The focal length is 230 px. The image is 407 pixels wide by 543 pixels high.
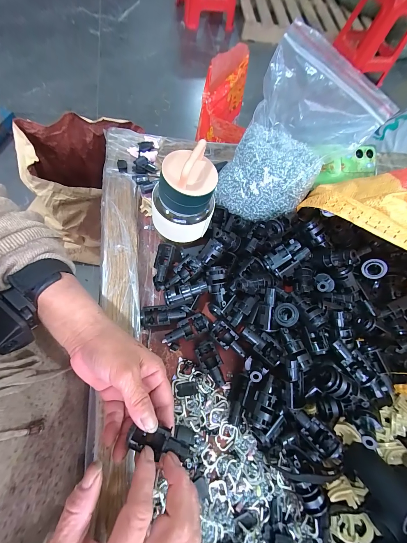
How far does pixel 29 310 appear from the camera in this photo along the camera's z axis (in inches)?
8.98

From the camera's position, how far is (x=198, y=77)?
1.620 m

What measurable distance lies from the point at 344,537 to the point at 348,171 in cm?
46.0

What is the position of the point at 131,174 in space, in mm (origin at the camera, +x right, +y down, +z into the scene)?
(-106, -142, 343)

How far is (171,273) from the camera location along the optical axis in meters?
0.306

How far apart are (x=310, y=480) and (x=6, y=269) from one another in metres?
0.360

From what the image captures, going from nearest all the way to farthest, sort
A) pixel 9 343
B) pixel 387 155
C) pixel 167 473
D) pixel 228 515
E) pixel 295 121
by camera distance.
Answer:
pixel 167 473, pixel 9 343, pixel 228 515, pixel 295 121, pixel 387 155

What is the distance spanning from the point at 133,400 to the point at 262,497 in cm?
18.1

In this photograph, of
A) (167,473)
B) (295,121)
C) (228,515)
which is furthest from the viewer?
(295,121)

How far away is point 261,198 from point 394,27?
2.152 meters

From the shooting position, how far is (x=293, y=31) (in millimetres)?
224

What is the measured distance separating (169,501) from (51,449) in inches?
5.29

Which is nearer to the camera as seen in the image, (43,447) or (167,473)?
(167,473)

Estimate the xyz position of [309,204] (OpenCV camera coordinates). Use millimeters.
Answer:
(136, -86, 298)

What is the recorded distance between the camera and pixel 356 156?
379mm

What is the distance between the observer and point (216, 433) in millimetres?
261

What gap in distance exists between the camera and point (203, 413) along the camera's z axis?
0.868ft

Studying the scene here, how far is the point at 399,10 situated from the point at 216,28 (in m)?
1.346

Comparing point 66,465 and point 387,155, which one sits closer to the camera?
point 66,465

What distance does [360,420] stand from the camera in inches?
9.75

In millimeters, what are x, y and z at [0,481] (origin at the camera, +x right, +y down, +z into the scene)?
(-159, 164, 183)

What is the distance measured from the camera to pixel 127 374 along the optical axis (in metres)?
0.194

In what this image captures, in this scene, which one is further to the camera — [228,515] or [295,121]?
[295,121]
